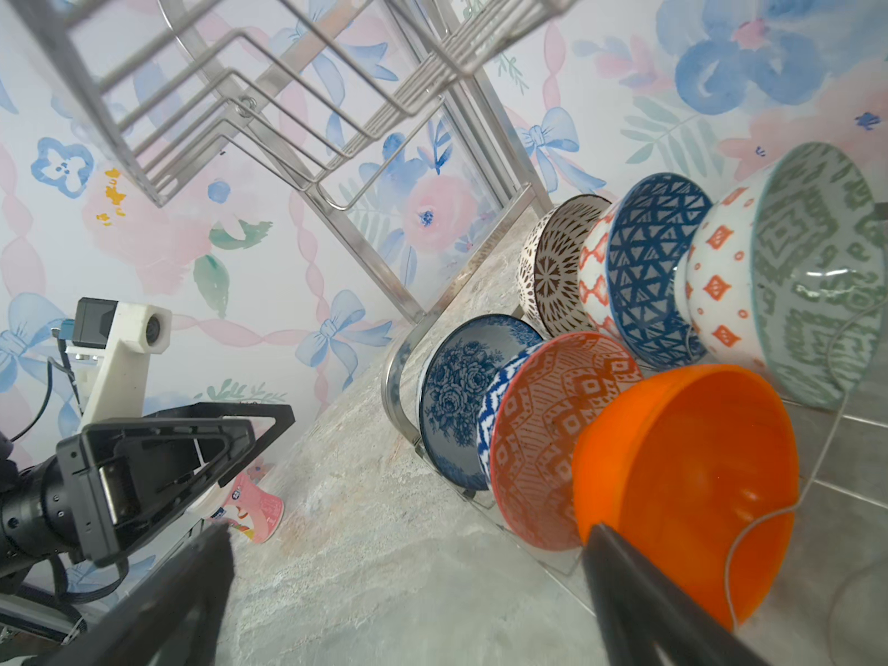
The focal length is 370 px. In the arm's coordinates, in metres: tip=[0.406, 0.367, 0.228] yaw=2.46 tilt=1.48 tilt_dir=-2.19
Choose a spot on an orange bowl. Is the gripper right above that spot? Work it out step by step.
Orange bowl: pixel (694, 472)
Going straight down, the gripper lands: below the picture
Error right in the picture ≈ 0.081 m
Error up in the picture ≈ 0.064 m
Picture right, in the arm's axes = (cos(yaw), sin(yaw)) = (cos(2.46), sin(2.46)) = (-0.777, 0.630)
Picture up, in the arm's axes = (-sin(yaw), cos(yaw)) = (-0.630, -0.777)
Move = error right · picture right + error up · picture up = 0.081 · (-0.777, 0.630) + 0.064 · (-0.630, -0.777) = (-0.103, 0.001) m
Target = tip + move = (0.406, 0.367) + (-0.103, 0.001) = (0.303, 0.368) m
Length of the move = √((-0.103)² + 0.001²) = 0.103 m
Lined up (within 0.02 m)? 0.103 ≥ 0.02, so no
